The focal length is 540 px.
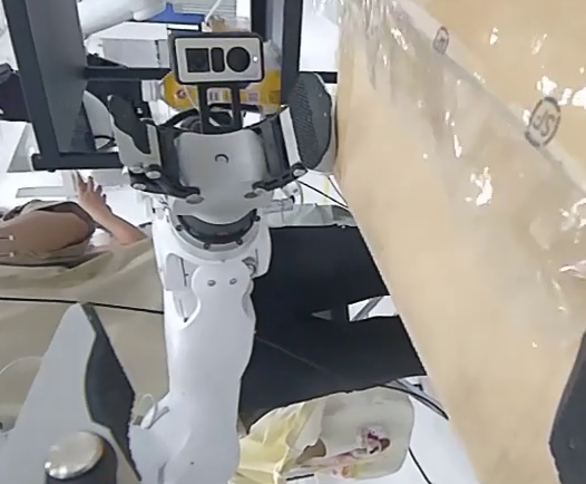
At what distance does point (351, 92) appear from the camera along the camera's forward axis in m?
0.303

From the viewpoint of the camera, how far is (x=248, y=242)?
48.0cm

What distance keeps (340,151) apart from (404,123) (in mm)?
97

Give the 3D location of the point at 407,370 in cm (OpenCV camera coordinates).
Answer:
(21.2, 25.4, 98.9)

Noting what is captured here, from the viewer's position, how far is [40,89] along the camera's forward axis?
745 millimetres

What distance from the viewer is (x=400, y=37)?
0.215m

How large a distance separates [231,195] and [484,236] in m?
0.242

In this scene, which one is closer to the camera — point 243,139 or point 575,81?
point 575,81

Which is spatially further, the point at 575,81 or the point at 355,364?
the point at 355,364

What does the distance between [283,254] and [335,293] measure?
4.58 inches

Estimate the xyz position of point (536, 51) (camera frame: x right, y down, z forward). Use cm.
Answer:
(6.0, -4.7, 12.6)

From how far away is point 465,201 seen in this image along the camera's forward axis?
18.9cm

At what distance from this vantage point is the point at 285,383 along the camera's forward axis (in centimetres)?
91.1

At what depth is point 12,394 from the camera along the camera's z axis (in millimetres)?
917

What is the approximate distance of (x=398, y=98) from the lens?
9.32 inches

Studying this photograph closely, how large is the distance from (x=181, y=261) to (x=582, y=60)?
42.1 centimetres
